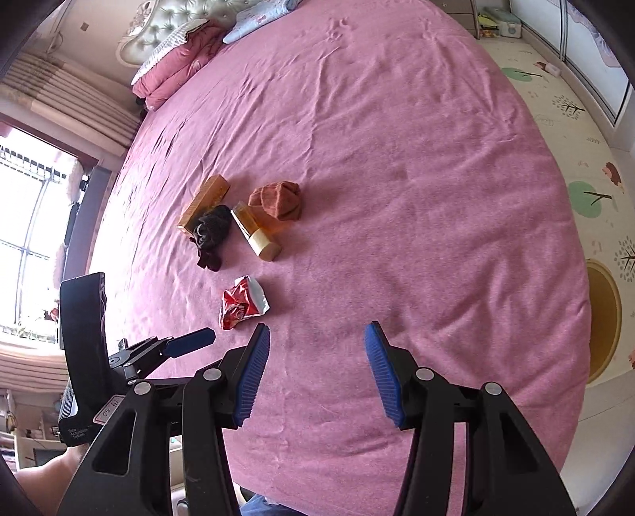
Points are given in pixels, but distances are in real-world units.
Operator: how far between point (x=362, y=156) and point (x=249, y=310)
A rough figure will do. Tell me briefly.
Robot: The distance of point (x=362, y=156) from point (x=249, y=310) is about 26 centimeters.
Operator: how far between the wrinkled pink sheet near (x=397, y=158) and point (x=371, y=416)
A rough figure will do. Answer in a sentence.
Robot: The distance of the wrinkled pink sheet near (x=397, y=158) from point (x=371, y=416) is about 31 centimeters.
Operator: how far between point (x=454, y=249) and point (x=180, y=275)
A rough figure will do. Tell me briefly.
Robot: The distance of point (x=454, y=249) from point (x=180, y=275) is about 48 centimeters.
